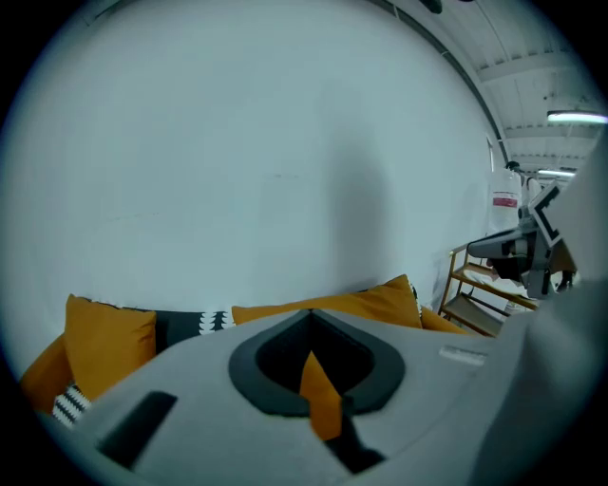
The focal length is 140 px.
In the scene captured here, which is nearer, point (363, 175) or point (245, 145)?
point (245, 145)

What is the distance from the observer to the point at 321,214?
39.4 centimetres

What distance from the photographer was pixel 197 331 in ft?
0.958

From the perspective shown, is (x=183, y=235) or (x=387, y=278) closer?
(x=183, y=235)

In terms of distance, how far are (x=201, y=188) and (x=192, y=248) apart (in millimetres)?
155

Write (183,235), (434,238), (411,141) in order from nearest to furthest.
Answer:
(183,235) → (411,141) → (434,238)

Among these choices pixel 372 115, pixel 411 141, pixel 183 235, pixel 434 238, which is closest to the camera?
pixel 183 235

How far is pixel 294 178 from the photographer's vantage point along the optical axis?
0.355 meters

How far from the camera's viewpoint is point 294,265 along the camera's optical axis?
1.308 ft

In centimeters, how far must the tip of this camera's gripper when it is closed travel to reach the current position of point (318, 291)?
34.4

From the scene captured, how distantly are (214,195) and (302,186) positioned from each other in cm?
22.6

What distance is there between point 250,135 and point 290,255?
336mm

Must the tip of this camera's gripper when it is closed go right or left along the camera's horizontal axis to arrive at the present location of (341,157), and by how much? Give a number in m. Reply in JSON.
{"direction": "right", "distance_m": 0.092}

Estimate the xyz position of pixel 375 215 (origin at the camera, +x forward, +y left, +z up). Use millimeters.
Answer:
(447, -228, 83)

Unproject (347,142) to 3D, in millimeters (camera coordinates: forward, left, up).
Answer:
(370, -119, 293)

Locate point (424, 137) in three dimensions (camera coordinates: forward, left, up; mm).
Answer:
(448, -524, 467)

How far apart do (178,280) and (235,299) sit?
6.80 inches

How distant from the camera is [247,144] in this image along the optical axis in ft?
0.997

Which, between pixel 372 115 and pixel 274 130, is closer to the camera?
pixel 274 130

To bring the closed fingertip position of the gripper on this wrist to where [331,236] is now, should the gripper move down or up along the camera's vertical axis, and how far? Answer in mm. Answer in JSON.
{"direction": "up", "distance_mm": 66}

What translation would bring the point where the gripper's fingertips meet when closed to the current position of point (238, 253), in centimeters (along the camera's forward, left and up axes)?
(24.1, 18.5, 2.0)

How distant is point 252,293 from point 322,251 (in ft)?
0.777

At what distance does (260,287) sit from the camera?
1.252ft

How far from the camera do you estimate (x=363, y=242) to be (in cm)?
45.1

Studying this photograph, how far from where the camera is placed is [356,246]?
1.463 feet

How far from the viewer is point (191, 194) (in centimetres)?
29.0

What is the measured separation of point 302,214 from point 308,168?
124 millimetres
